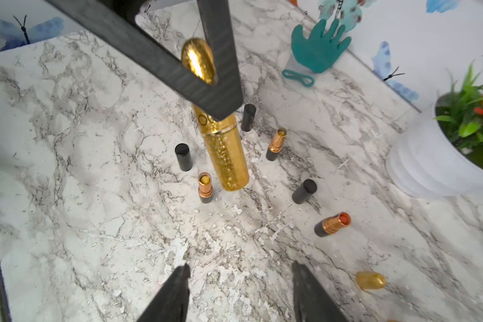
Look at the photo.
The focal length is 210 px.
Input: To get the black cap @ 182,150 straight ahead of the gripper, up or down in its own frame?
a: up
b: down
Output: b
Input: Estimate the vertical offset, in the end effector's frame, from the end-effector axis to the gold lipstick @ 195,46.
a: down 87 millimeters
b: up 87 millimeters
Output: b
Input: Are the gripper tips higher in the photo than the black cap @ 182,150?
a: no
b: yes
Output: a
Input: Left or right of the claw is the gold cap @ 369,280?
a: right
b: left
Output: a
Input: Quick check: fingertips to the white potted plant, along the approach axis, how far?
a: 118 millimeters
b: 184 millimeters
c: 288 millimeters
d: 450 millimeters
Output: b
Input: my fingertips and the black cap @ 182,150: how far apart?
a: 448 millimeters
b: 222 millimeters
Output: b
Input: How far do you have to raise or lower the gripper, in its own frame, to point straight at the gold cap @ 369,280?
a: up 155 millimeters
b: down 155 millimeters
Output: b
